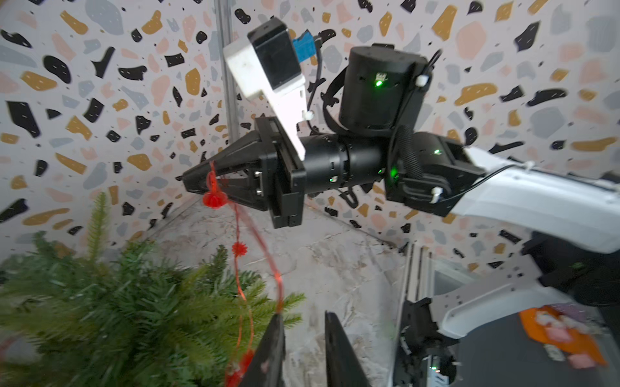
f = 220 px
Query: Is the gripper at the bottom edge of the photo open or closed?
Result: It looks partly open, with a gap visible between its two dark fingers.
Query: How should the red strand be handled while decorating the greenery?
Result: Hold it gently and move it slowly, so the thin strand doesn't snag on the branches or pull its ornaments loose.
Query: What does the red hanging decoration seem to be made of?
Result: It looks like a thin red string or strand with small fuzzy or spiky red ornaments along it.
Query: What's farther from the viewpoint: the spot at (423, 238) or the spot at (214, 199)? Answer in a sentence.
Result: From the camera's viewpoint, the farther of the spot at (423, 238) and the spot at (214, 199) is the spot at (423, 238).
